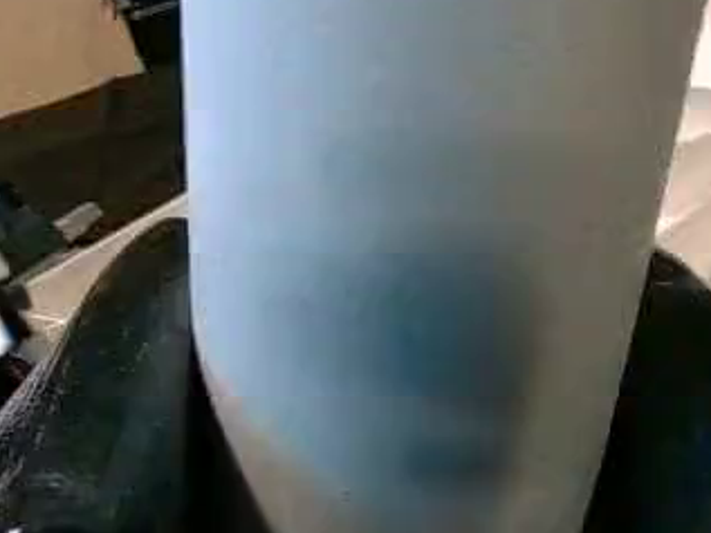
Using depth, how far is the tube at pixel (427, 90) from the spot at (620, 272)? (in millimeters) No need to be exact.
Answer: 21 mm
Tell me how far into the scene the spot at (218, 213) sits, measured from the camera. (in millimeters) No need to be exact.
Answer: 62 mm
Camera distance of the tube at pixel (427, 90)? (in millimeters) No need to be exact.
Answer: 52 mm
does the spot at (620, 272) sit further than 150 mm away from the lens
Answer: no
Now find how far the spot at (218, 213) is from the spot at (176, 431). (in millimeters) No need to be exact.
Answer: 16 mm
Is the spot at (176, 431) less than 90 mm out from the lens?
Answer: yes
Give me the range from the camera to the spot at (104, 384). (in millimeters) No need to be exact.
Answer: 64 mm
